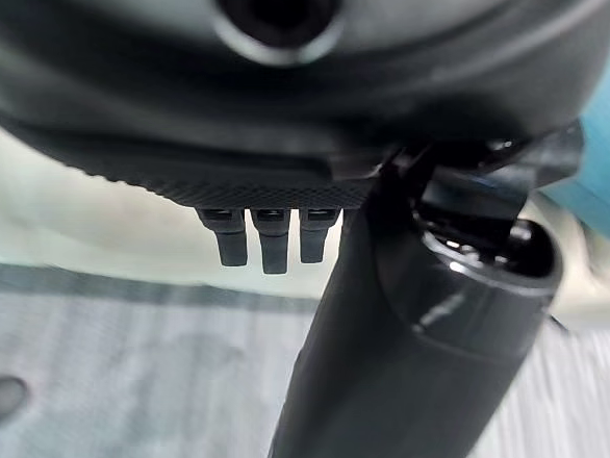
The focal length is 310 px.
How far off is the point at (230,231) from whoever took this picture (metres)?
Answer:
0.142 metres
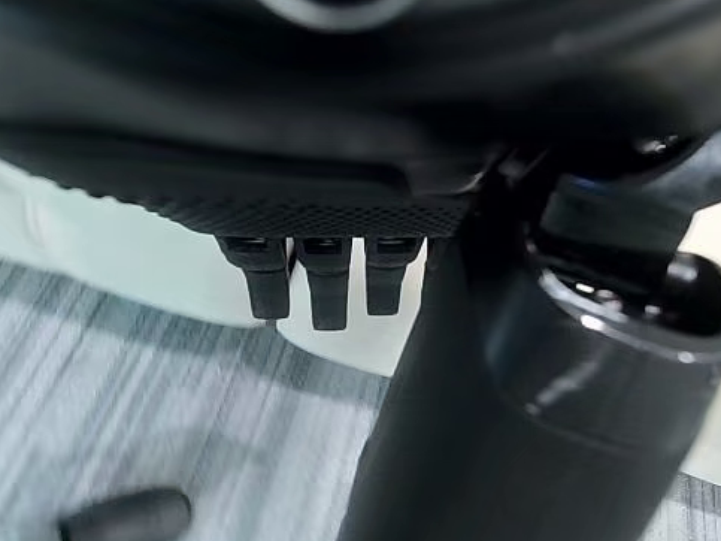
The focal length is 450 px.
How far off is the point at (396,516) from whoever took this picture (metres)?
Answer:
0.079 metres
